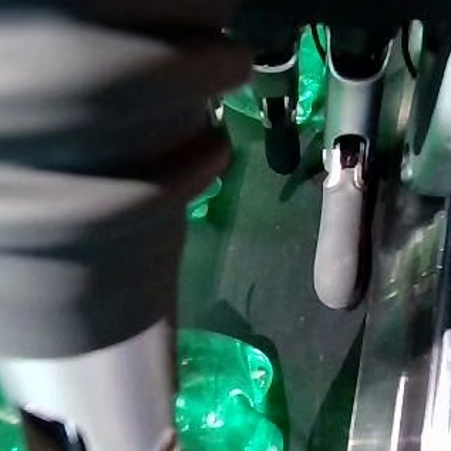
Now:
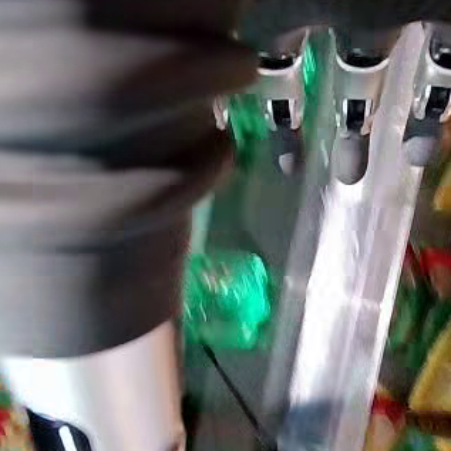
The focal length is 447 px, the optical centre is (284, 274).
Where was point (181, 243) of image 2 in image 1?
on the gripper
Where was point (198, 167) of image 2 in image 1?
on the gripper
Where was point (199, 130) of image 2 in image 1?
on the gripper
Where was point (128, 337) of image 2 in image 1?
on the gripper
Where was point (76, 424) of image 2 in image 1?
on the gripper
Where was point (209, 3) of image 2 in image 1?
on the gripper
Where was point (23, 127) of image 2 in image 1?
on the gripper
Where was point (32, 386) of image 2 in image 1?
on the gripper
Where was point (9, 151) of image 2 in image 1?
on the gripper
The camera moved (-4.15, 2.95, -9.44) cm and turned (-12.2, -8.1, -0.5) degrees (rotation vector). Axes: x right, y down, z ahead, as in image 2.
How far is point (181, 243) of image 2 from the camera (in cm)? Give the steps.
Same point in image 1: it moves with the camera, so can't triangulate
Depth by eye ≈ 6.3 cm
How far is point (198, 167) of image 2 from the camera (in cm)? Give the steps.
Same point in image 1: it moves with the camera, so can't triangulate
Depth by eye ≈ 5.7 cm
